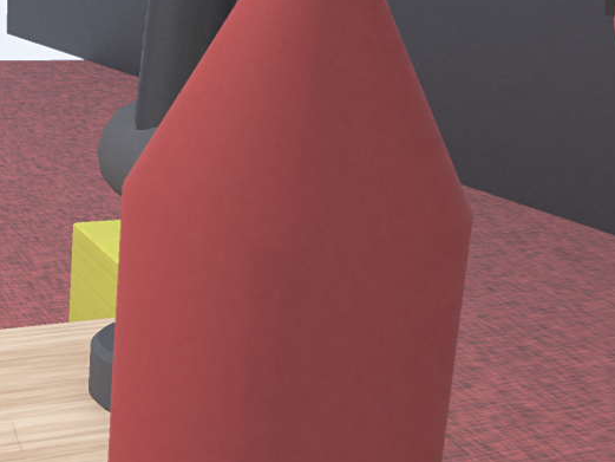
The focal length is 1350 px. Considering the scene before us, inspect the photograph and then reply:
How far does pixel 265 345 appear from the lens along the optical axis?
0.30 meters

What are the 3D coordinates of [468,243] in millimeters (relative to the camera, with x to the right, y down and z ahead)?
(39, 3, 331)

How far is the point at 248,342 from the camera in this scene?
0.30 metres

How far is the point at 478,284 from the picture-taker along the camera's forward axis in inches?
116.45

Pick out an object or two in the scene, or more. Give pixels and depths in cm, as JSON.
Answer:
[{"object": "bottle", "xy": [290, 262], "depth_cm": 29.9}]

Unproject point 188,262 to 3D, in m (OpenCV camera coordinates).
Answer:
(-0.027, 0.007, 0.306)

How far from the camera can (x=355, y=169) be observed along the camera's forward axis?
304 mm

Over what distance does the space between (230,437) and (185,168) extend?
0.06 m

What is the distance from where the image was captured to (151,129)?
70.4cm

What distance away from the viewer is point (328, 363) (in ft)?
1.01

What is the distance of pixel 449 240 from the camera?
0.32m

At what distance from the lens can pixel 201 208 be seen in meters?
0.30
